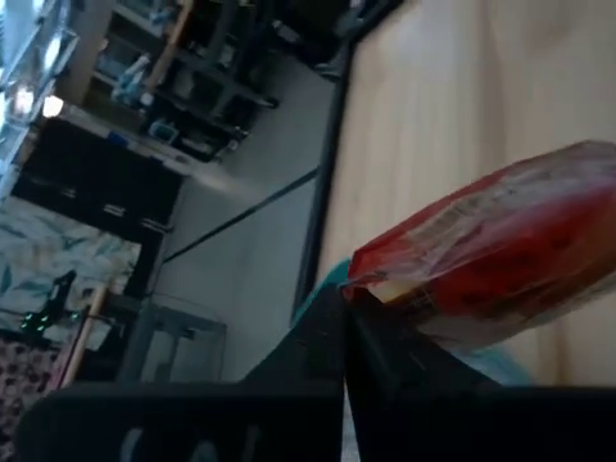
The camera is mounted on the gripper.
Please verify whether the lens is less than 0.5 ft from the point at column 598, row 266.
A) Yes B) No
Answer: A
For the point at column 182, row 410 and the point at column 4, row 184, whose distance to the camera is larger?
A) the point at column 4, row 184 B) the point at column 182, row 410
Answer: A
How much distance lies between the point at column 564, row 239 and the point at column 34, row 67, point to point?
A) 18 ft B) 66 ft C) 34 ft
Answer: A
